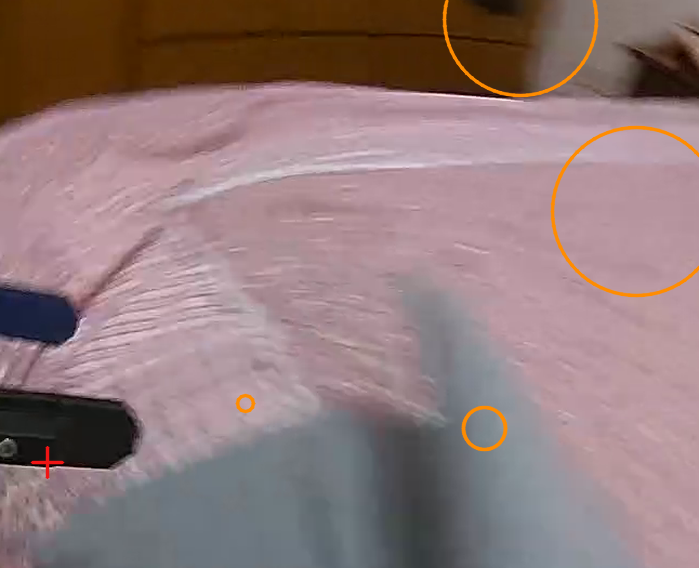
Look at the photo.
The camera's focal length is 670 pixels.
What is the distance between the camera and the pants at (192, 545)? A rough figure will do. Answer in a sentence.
The depth at the pants at (192, 545) is 28 centimeters.

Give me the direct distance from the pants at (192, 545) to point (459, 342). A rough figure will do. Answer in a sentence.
Measured in 3D, the distance from the pants at (192, 545) to point (459, 342) is 24 centimeters.

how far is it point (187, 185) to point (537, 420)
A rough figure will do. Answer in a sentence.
Point (537, 420) lies at a distance from point (187, 185) of about 37 centimeters.

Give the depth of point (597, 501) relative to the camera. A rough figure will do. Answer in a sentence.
The depth at point (597, 501) is 34 centimeters.

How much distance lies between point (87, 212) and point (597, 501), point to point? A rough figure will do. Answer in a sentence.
Point (597, 501) lies at a distance from point (87, 212) of about 46 centimeters.

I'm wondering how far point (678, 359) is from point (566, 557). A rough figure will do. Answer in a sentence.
Between point (566, 557) and point (678, 359), the distance is 24 centimeters.

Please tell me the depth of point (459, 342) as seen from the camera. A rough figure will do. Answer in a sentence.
Point (459, 342) appears at a camera distance of 45 centimeters.

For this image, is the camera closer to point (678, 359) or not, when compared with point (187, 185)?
yes

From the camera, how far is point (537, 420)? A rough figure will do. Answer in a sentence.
From where the picture was taken, point (537, 420) is about 39 centimeters away.

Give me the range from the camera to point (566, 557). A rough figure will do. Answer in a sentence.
From the lens, point (566, 557) is about 30 centimeters away.

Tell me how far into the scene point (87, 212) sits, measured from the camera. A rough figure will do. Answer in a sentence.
The distance between the lens and point (87, 212) is 54 centimeters.

